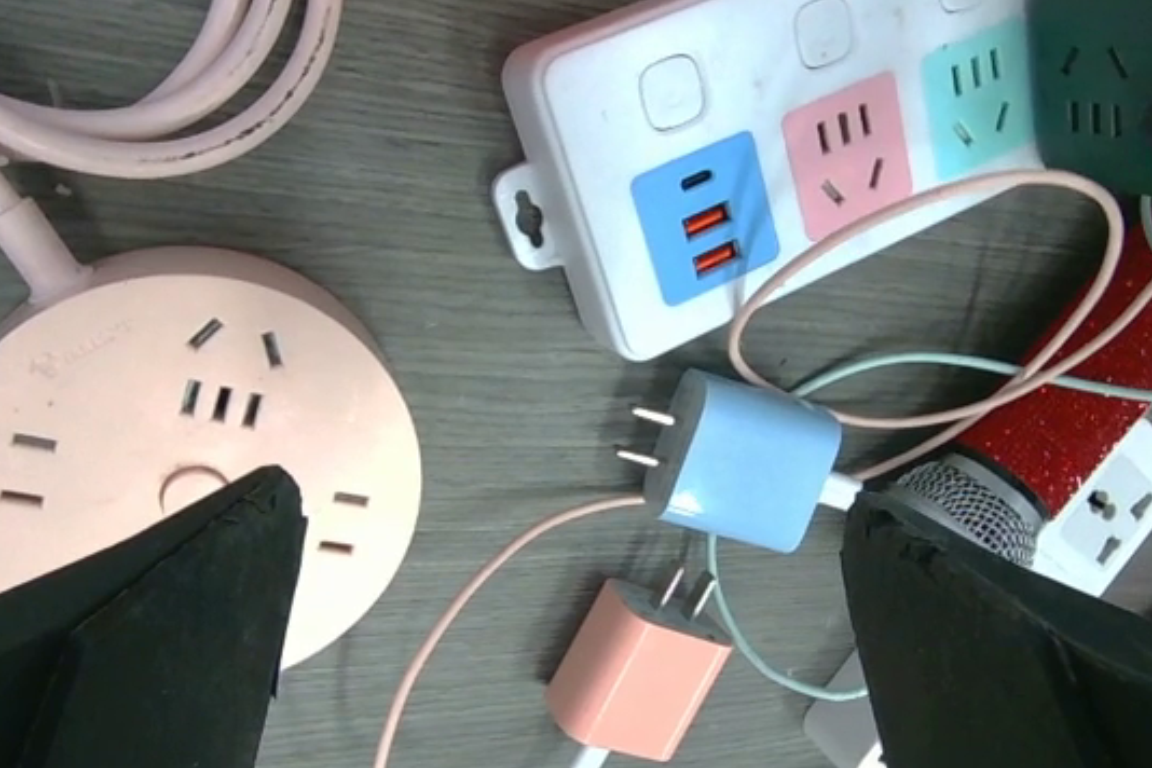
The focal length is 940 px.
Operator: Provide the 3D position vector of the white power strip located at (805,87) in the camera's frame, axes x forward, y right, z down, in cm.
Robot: 22.4, 5.1, -7.3
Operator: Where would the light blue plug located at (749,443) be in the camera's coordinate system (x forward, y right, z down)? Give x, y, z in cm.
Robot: 25.3, 4.2, 1.4
